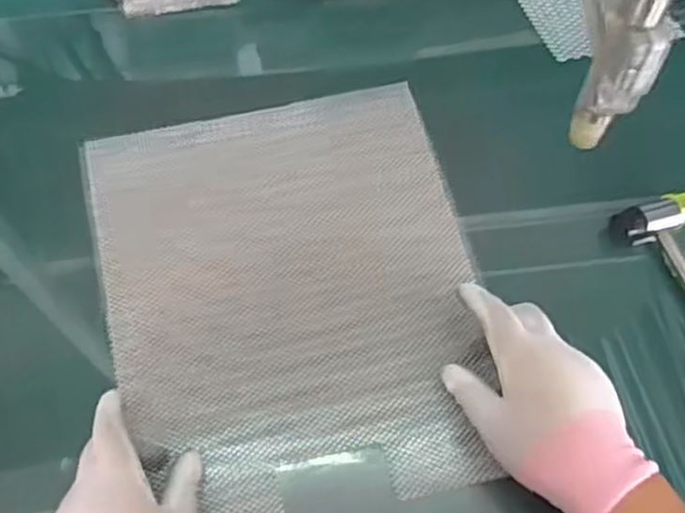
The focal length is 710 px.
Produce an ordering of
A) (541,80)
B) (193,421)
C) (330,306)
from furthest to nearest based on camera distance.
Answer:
(541,80)
(330,306)
(193,421)

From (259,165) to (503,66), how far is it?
455mm

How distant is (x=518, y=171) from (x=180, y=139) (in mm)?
530

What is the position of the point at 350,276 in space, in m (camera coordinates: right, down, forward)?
(0.006, 0.016, 0.566)

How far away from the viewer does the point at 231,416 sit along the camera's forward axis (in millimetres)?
504

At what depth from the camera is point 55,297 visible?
886 mm

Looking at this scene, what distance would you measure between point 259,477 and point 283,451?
0.084 ft

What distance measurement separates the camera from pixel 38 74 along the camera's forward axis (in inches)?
36.35

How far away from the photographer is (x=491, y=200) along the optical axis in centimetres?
99.0

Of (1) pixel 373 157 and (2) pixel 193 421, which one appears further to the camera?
(1) pixel 373 157

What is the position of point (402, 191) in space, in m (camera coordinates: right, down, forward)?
(0.047, -0.051, 0.578)

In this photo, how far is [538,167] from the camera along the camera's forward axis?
0.96 m

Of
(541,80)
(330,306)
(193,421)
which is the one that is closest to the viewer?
(193,421)

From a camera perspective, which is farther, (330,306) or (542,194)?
(542,194)

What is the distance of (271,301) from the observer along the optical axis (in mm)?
558

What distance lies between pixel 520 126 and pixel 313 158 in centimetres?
44.0

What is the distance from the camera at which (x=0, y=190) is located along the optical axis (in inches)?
33.46

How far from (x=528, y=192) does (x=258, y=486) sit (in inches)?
24.78

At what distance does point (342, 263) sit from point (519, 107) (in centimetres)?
47.0

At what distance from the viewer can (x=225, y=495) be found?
466 mm

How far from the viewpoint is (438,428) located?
0.50m

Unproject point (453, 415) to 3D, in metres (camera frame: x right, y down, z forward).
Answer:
(0.077, 0.111, 0.498)

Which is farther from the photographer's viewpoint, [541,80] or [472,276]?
[541,80]
